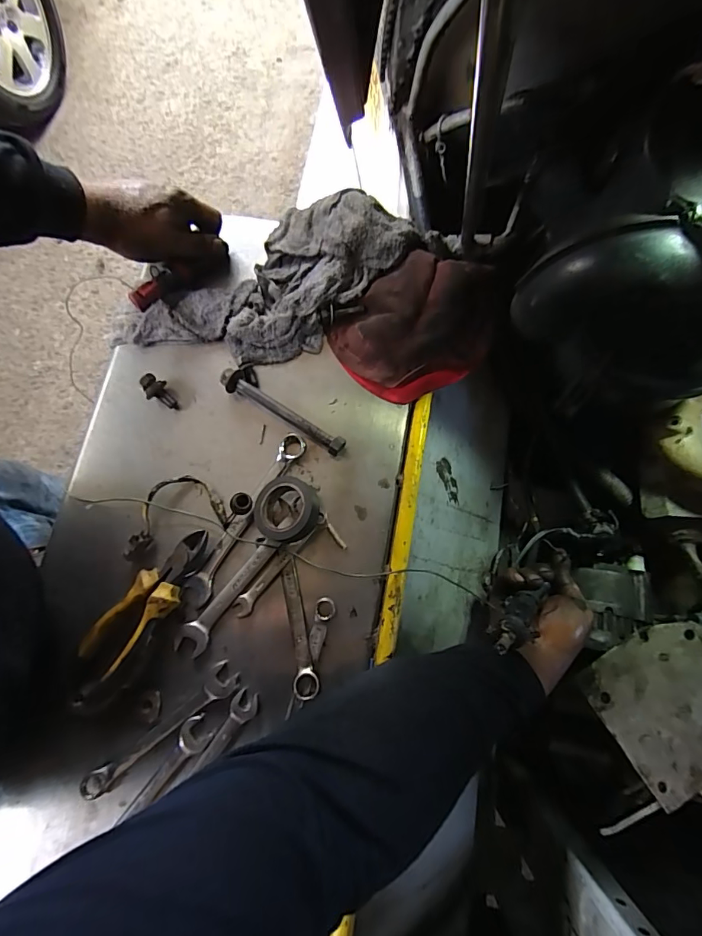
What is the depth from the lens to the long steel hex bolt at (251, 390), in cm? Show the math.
Opposite edges: (223, 370), (346, 445)
Actual size across the line of sight ≈ 13.7 cm
Apparent size = √((346 - 223)² + (445 - 370)²) = 144 px
Focal length ≈ 460 px
Distance from the camera = focal length × actual size / apparent size = 460 × 13.7 / 144 = 43.8 cm
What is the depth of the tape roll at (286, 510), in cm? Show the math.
Opposite edges: (286, 475), (286, 544)
Actual size across the line of sight ≈ 6.1 cm
Apparent size = 544 - 475 = 69 px
Distance from the camera = focal length × actual size / apparent size = 460 × 6.1 / 69 = 40.7 cm
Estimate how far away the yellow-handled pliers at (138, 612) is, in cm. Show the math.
Opposite edges: (188, 534), (87, 716)
Actual size across the line of sight ≈ 17.8 cm
Apparent size = √((188 - 87)² + (716 - 534)²) = 208 px
Distance from the camera = focal length × actual size / apparent size = 460 × 17.8 / 208 = 39.4 cm
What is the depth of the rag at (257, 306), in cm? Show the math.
Opposite edges: (114, 344), (364, 191)
Actual size across the line of sight ≈ 29.5 cm
Apparent size = √((364 - 114)² + (344 - 191)²) = 293 px
Distance from the camera = focal length × actual size / apparent size = 460 × 29.5 / 293 = 46.3 cm
